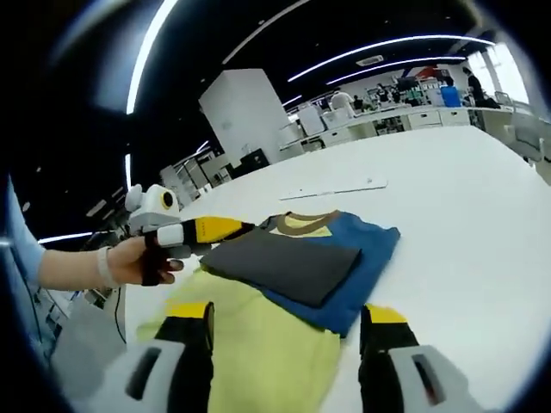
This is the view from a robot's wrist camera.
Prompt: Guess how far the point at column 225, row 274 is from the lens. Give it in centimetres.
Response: I'd say 30.2 centimetres.

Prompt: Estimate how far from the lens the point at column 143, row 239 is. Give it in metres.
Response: The camera is 0.180 metres from the point at column 143, row 239.

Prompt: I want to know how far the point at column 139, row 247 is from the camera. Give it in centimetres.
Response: About 17.6 centimetres.

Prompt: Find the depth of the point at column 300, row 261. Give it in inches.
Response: Maybe 9.6 inches.

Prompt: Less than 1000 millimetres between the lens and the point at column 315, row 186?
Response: Yes.

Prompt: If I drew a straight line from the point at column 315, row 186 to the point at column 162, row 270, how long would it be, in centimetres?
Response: 42.4 centimetres or so.

